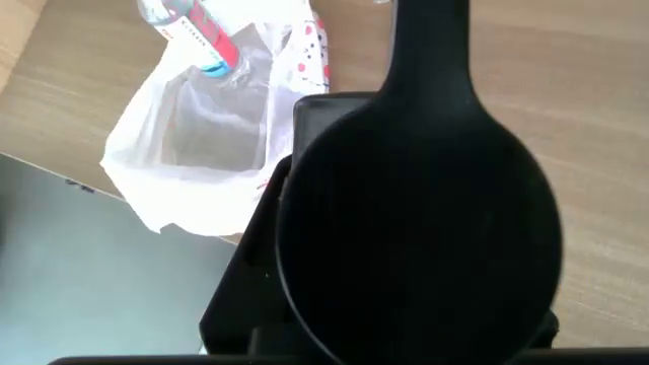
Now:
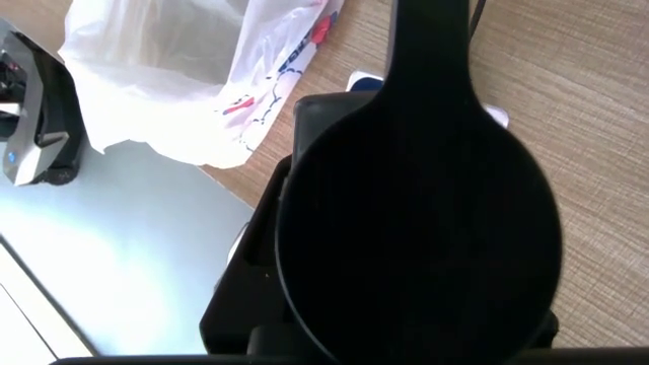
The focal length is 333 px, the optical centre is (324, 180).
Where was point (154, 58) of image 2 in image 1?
[174, 161]
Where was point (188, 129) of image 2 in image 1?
[228, 204]
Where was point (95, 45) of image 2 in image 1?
[128, 156]
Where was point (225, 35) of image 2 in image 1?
[238, 139]
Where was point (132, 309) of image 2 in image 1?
out of view
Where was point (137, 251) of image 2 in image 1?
out of view
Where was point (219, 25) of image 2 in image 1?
[232, 134]
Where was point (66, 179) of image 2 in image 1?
out of view
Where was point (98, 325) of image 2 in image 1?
out of view
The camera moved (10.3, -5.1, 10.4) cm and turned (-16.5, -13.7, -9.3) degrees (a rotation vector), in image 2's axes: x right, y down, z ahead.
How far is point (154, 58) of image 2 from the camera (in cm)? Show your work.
In image 1: (174, 161)
Lens distortion: small
Without the rotation = (174, 161) rotated by (16.5, 13.7, 9.3) degrees = (268, 47)
Shift in x = 268 - 154 = 114 px
Pixels from centre = 268 - 324 = -56 px
Depth = (focal length * move right - pixels from centre * move ahead) / shift = (333 * 10.3 - (-56) * 10.4) / 114 = (3429.9 - (-582.4)) / 114 = 4012.3 / 114 = 35.2 cm
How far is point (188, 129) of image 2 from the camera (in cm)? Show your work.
In image 1: (228, 204)
Lens distortion: small
Without the rotation = (228, 204) rotated by (16.5, 13.7, 9.3) degrees = (314, 98)
Shift in x = 314 - 188 = 126 px
Pixels from centre = 314 - 324 = -10 px
Depth = (focal length * move right - pixels from centre * move ahead) / shift = (333 * 10.3 - (-10) * 10.4) / 126 = (3429.9 - (-104)) / 126 = 3533.9 / 126 = 28.0 cm
